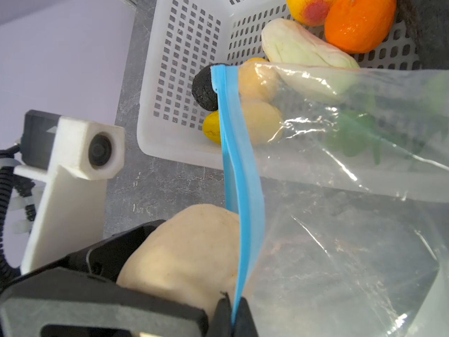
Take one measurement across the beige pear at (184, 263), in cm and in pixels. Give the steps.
Physical size ≈ 4.6 cm
Endpoints: (170, 300), (207, 204)
Size in pixels = √((207 - 170)² + (300 - 204)²) = 103 px
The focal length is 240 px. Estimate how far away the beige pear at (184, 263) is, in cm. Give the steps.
Depth = focal length × physical size / size in pixels = 240 × 4.6 / 103 = 10.7 cm
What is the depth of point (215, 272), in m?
0.102
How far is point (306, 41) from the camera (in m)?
0.239
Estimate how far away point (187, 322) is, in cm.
8.6
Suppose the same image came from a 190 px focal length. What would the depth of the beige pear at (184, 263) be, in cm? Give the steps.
Depth = focal length × physical size / size in pixels = 190 × 4.6 / 103 = 8.5 cm
